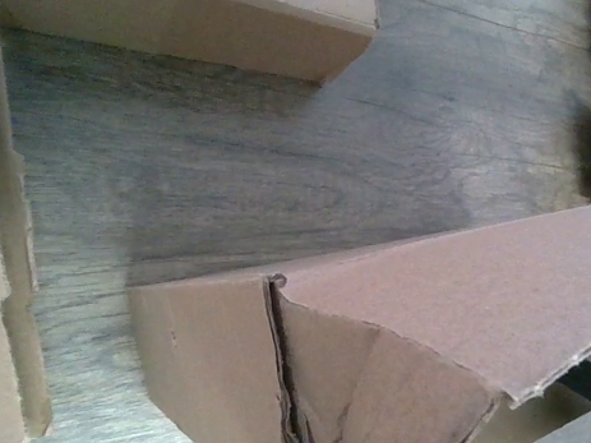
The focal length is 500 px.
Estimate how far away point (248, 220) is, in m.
0.295
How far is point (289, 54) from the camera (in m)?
0.287
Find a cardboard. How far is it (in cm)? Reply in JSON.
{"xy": [291, 30], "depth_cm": 26.4}
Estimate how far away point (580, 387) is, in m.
0.125
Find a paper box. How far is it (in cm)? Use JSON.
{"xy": [410, 355], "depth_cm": 7.2}
